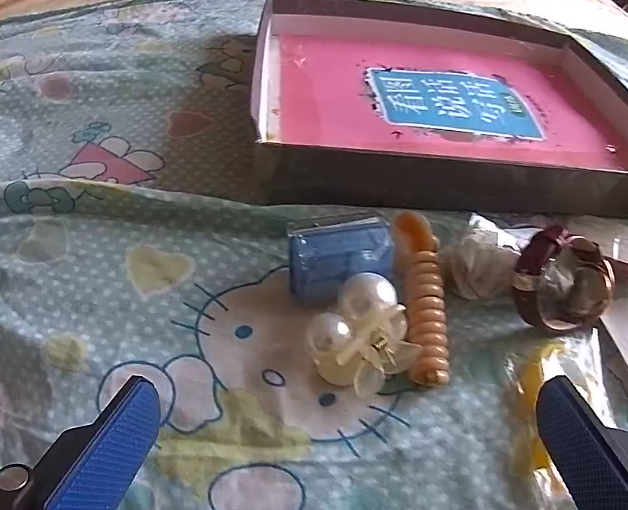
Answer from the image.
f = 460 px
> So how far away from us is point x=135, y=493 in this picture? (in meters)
I'd estimate 0.149 meters.
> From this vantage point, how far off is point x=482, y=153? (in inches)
Point x=482, y=153 sits about 10.9 inches away.
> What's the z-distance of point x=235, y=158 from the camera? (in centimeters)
The depth is 26.1 centimeters.
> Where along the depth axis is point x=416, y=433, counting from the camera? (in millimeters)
It's about 171 millimeters away.
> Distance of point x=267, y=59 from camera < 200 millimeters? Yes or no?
no
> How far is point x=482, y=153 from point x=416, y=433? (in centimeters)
Close to 18.5 centimeters.
